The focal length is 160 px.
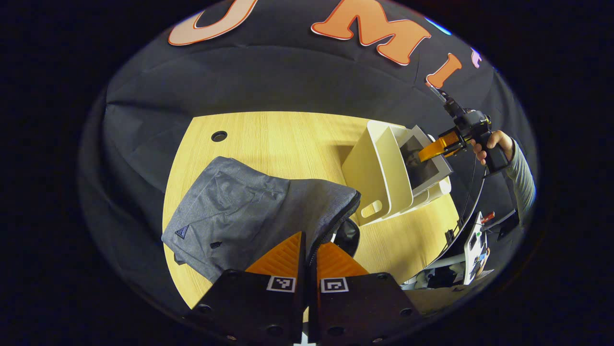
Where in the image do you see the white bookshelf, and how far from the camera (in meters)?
(379, 178), 0.304 meters

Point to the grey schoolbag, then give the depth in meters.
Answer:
(249, 216), 0.315 meters

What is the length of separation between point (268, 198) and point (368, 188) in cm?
23.8

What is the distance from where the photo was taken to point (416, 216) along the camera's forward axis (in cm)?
44.0

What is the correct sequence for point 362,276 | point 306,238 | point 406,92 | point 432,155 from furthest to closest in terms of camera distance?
1. point 406,92
2. point 432,155
3. point 306,238
4. point 362,276

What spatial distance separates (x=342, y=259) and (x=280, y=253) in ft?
0.148

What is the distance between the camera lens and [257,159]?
43.9 centimetres

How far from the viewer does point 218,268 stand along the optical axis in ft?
0.751

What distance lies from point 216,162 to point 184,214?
0.580 ft

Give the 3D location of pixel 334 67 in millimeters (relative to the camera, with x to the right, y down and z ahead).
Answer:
(95, -412, 381)

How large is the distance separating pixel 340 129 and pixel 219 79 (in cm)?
51.6

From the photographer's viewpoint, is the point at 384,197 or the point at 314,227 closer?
the point at 314,227

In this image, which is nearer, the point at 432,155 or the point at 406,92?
the point at 432,155

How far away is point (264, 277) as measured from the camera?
64mm

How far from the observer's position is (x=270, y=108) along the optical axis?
55.8 centimetres

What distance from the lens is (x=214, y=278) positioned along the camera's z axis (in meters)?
0.210

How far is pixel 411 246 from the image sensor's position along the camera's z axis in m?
0.370

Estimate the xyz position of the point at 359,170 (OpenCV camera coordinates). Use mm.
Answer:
(140, -18, 387)

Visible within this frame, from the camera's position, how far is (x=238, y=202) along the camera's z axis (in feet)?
1.073
